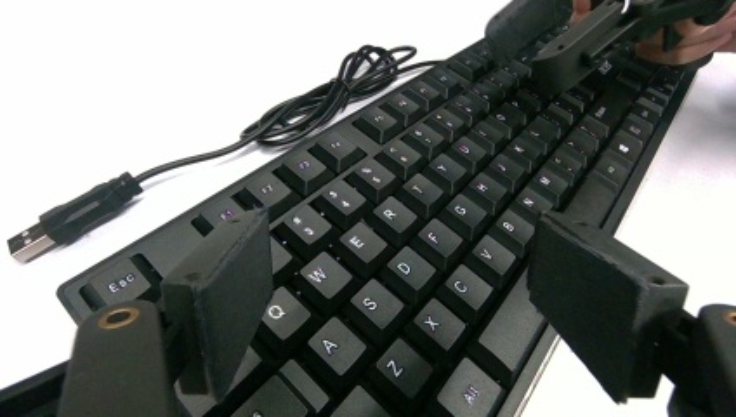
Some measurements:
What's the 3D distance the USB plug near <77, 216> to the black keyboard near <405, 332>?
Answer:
12.8 cm.
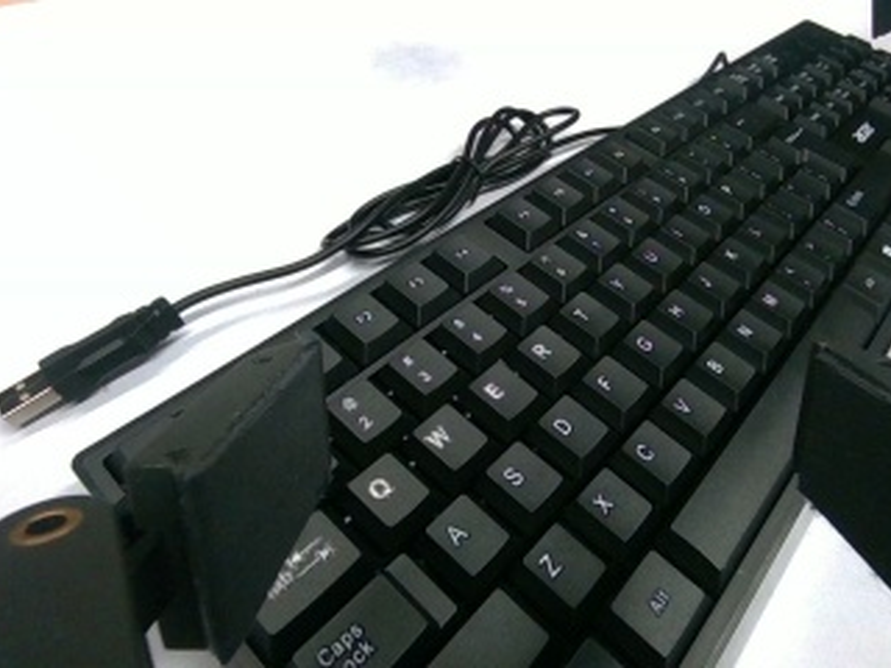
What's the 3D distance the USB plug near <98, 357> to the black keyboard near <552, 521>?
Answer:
12.4 cm.
